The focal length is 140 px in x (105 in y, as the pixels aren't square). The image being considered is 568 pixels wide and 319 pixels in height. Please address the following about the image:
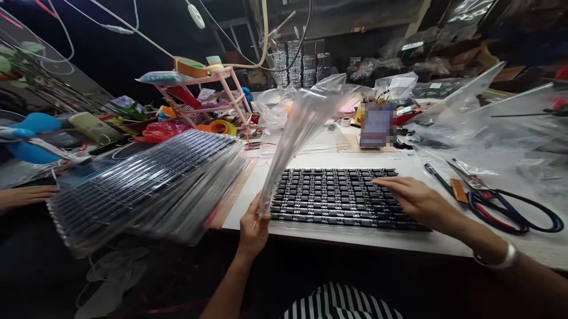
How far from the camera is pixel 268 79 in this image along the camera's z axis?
10.378 feet

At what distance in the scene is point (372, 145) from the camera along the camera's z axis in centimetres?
45.9

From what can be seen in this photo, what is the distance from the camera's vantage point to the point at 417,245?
0.250 metres

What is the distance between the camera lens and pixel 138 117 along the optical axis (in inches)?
28.48

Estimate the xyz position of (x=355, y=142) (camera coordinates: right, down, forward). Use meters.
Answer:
(0.245, -0.080, 0.522)

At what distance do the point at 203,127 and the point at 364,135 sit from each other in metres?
0.683

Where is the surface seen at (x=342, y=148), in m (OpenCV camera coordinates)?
(0.193, -0.049, 0.506)

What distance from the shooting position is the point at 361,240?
268 mm

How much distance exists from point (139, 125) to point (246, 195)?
780mm

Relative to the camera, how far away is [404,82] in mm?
632

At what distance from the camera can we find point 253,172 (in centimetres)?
44.3

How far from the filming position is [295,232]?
0.969 ft

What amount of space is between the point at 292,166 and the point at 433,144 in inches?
18.54

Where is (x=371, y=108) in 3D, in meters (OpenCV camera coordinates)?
(0.264, -0.215, 0.450)

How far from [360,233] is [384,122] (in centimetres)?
43.7

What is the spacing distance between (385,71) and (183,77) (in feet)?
7.947

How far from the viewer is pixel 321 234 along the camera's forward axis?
0.285 meters

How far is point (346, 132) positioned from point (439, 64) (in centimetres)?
276.9
